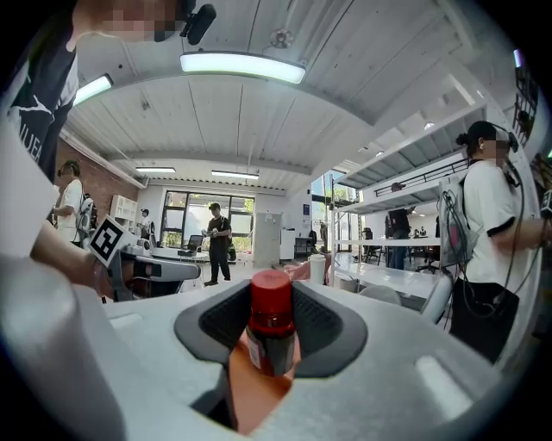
The scene depth at pixel [317, 246] is 17.6 feet.
The distance of pixel [197, 230] from pixel [210, 155] is about 9.4 feet.
The additional distance from the camera to pixel [259, 109], beyond pixel [375, 206], is 1.1 feet.
Pixel [210, 155] has a depth from the camera of 8.8 feet.
Of pixel [308, 237] and pixel [197, 230], nearest the camera position is pixel [197, 230].
In camera coordinates, pixel [314, 146] has a depth of 8.1 feet.
